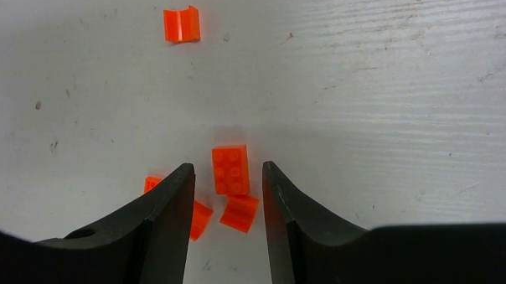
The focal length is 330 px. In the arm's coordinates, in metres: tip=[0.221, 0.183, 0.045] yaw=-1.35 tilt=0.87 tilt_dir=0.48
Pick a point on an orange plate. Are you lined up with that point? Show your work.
Orange plate: pixel (242, 207)
Spot straight below the gripper: (238, 163)
Gap right in the image ≈ 0.000 m
Gap up in the image ≈ -0.023 m
Image right, in the arm's axes = (cos(yaw), sin(yaw)) = (cos(-1.35), sin(-1.35)) = (0.219, -0.976)
Image up, in the arm's axes = (-sin(yaw), cos(yaw)) = (0.976, 0.219)
Move = gap right × image right + gap up × image up = 0.000 × (0.219, -0.976) + (-0.023) × (0.976, 0.219) = (-0.022, -0.005) m
Target = tip + move = (0.221, 0.183) + (-0.022, -0.005) = (0.199, 0.178) m
Distance to move = √((-0.022)² + (-0.005)²) = 0.023 m
Lined up (within 0.02 m)? 0.023 ≥ 0.02, so no
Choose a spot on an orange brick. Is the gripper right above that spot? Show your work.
Orange brick: pixel (229, 159)
Spot straight below the gripper: (238, 163)
Gap right in the image ≈ -0.005 m
Gap up in the image ≈ 0.002 m
Image right, in the arm's axes = (cos(yaw), sin(yaw)) = (cos(-1.35), sin(-1.35)) = (0.219, -0.976)
Image up, in the arm's axes = (-sin(yaw), cos(yaw)) = (0.976, 0.219)
Move = gap right × image right + gap up × image up = -0.005 × (0.219, -0.976) + 0.002 × (0.976, 0.219) = (0.001, 0.005) m
Target = tip + move = (0.221, 0.183) + (0.001, 0.005) = (0.222, 0.188) m
Distance to move = √(0.001² + 0.005²) = 0.005 m
Lined up (within 0.02 m)? 0.005 < 0.02, so yes
